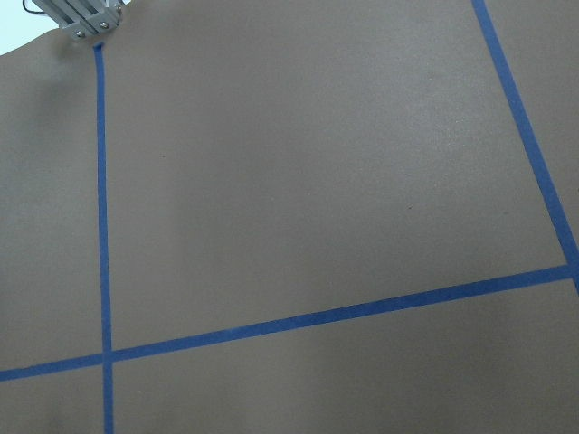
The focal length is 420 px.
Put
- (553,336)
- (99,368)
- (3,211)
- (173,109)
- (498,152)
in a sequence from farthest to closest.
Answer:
1. (3,211)
2. (173,109)
3. (99,368)
4. (498,152)
5. (553,336)

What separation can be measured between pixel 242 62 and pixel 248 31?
38 mm

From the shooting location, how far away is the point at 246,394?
13.52 inches

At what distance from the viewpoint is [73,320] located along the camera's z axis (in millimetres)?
407

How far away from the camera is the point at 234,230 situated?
385 millimetres

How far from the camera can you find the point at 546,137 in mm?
331

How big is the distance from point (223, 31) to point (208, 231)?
0.727ft

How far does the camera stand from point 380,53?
15.39 inches

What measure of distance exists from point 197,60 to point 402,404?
15.13 inches

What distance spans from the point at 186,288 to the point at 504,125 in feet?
1.01

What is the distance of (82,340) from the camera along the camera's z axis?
1.306 ft

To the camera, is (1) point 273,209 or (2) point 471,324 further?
(1) point 273,209

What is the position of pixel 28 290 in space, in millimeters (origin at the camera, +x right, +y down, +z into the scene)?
(-270, 78, 431)

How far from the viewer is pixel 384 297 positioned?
1.095ft

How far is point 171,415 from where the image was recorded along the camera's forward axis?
1.168 feet

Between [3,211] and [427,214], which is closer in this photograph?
[427,214]

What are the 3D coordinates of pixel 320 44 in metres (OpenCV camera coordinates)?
(0.031, -0.168, 0.411)

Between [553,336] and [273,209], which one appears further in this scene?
[273,209]

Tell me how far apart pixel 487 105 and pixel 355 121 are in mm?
111

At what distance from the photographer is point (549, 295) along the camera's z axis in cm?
30.3

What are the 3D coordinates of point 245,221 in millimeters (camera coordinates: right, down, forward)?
(-40, 5, 385)

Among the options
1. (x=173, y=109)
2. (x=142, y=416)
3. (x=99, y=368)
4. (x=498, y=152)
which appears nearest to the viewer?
(x=498, y=152)

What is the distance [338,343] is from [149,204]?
22.8cm
